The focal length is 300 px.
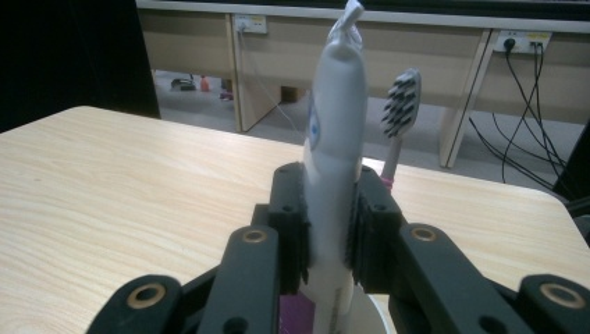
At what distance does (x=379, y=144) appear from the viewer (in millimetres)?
1841

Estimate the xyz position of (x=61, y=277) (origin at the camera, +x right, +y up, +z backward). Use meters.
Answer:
(-0.202, -0.096, -0.260)

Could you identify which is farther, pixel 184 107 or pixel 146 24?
pixel 184 107

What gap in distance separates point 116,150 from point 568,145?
2099 mm

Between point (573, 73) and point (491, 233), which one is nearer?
point (491, 233)

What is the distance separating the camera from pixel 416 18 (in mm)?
1243

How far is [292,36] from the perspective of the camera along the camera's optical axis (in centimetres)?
149.6

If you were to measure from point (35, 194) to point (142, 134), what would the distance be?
0.545ft

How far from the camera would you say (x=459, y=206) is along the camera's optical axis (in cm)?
34.3

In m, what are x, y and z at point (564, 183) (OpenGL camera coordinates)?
(1.035, -0.062, -1.152)

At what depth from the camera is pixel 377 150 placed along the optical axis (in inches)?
70.03

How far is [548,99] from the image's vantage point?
1.27 meters

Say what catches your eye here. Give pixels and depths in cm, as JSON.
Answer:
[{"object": "toothbrush", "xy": [398, 116], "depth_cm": 13.6}]

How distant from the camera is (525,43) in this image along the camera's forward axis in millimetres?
1199

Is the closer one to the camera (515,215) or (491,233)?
(491,233)

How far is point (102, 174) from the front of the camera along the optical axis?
390 millimetres

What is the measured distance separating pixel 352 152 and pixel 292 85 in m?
1.63

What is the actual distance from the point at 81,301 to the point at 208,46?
1641 mm
